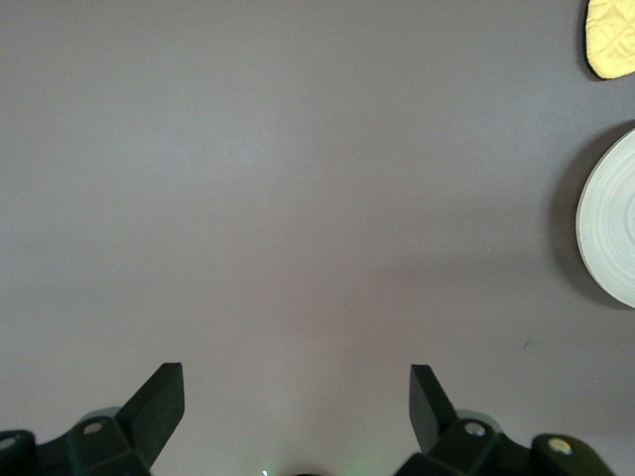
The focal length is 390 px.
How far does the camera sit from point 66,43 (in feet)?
1.920

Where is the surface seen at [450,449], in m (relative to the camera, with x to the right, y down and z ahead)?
(0.033, 0.052, 0.095)

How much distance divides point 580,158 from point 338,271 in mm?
410

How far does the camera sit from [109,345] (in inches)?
26.54

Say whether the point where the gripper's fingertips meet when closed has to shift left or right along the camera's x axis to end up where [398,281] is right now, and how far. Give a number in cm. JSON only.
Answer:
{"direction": "right", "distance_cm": 13.7}

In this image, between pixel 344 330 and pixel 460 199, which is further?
pixel 344 330

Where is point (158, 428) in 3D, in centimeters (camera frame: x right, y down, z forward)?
(-5.5, 6.4, 13.0)

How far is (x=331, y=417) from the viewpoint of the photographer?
0.680 meters

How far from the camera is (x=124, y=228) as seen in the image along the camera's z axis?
63.4 cm

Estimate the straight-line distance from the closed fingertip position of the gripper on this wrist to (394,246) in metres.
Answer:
0.475

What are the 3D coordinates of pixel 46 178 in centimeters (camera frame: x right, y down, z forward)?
(-45.0, -10.6, 62.5)

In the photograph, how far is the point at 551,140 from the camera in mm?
578

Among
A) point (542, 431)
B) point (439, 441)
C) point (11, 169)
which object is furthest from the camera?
point (542, 431)

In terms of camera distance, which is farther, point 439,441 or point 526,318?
point 526,318

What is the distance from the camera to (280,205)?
0.614 metres

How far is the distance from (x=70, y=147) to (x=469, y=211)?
0.645m

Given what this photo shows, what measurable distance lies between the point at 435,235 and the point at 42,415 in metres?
0.778

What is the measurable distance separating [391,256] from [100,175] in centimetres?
48.9

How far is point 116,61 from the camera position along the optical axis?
0.587m

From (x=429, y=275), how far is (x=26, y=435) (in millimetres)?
580

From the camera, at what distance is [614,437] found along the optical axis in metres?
0.661

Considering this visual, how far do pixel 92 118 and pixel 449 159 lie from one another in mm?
564

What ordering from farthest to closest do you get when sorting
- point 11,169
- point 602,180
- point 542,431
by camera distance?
1. point 542,431
2. point 11,169
3. point 602,180

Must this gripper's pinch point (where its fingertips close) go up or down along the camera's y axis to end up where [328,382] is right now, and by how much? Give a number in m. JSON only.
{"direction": "down", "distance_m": 0.181}

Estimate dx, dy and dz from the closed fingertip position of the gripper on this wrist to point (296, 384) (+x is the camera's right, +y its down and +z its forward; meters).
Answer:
(-0.032, 0.186, 0.506)

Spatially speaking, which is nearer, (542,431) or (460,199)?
(460,199)

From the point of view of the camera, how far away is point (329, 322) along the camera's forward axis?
0.647 meters
